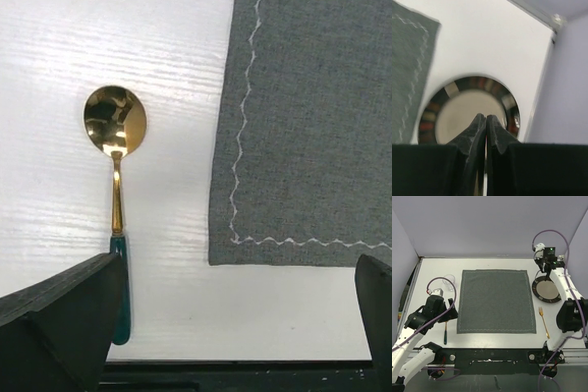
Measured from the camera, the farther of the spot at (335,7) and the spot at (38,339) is the spot at (335,7).
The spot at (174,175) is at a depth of 0.296 m.
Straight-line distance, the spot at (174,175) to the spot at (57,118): 0.086 m.
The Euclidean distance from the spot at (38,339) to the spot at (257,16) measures 0.259 m.
